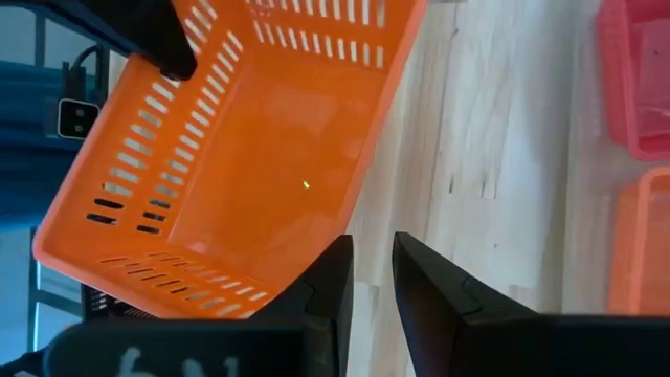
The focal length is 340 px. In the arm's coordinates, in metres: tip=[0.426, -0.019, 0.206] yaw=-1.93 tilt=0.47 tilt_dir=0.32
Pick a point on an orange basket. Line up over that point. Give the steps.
Orange basket: pixel (201, 208)
Going straight down, the gripper lands at: (420, 212)
Gap right in the image: about -0.104 m
Gap up in the image: about 0.009 m
Image right, in the arm's axes = (cos(yaw), sin(yaw)) = (cos(-1.93), sin(-1.93)) = (-0.352, -0.936)
Image up, in the arm's axes = (-sin(yaw), cos(yaw)) = (0.936, -0.352)
Move = gap right * image right + gap up * image up = -0.104 * (-0.352, -0.936) + 0.009 * (0.936, -0.352) = (0.045, 0.094) m
Target = tip + move = (0.426, -0.019) + (0.045, 0.094) = (0.471, 0.075) m
Length of the move = sqrt(0.045^2 + 0.094^2) = 0.104 m
Already lined up (within 0.02 m)? 0.104 >= 0.02, so no
